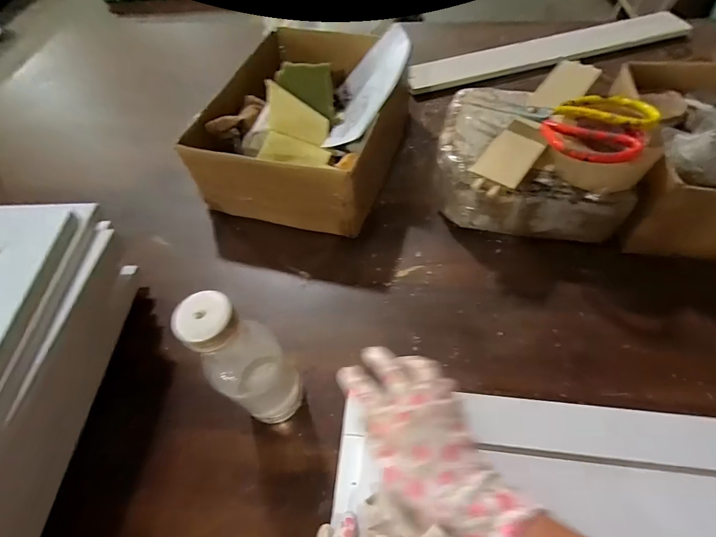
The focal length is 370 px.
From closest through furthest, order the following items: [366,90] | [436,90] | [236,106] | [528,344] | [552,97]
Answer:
[528,344], [552,97], [236,106], [366,90], [436,90]

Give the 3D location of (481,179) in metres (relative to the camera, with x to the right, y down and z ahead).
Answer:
(0.140, -0.101, 0.423)

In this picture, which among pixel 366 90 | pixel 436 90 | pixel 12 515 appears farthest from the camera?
pixel 436 90

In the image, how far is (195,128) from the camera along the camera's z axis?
499 millimetres

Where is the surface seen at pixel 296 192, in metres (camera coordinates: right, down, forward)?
(-0.078, -0.097, 0.476)

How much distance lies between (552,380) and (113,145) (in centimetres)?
121.2

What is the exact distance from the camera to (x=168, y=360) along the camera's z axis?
1.415 ft

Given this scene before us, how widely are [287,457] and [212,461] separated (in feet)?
0.248

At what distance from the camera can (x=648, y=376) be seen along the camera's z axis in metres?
0.407

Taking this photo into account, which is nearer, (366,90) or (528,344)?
(528,344)

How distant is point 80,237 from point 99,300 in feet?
0.225

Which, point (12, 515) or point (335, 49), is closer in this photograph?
point (12, 515)

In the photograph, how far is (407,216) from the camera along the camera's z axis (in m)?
0.541

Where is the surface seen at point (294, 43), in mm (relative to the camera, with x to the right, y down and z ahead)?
(-102, -363, 602)

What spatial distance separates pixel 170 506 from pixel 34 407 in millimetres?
153

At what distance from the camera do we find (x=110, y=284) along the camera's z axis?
0.409 meters

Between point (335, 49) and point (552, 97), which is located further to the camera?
point (335, 49)

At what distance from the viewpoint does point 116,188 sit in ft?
3.420

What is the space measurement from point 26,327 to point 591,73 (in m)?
0.703

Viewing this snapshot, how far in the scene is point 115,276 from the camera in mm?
417

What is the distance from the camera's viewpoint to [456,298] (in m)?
0.467

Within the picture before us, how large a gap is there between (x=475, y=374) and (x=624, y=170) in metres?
0.278

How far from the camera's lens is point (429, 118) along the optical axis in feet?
2.100
